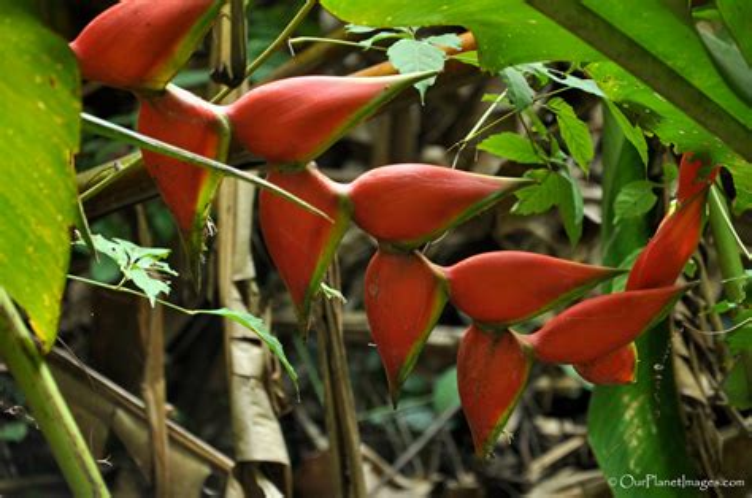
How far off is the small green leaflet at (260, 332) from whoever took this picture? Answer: Close to 93.0 centimeters.
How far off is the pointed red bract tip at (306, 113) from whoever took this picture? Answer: Close to 76.3 centimeters.
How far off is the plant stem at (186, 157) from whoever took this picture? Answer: Close to 69.3 centimeters.
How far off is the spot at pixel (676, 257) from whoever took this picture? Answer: Close to 87.2 centimeters.
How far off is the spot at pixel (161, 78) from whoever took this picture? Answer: Close to 73.9 centimeters.
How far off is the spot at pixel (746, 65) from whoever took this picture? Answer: Close to 81.3 centimeters.
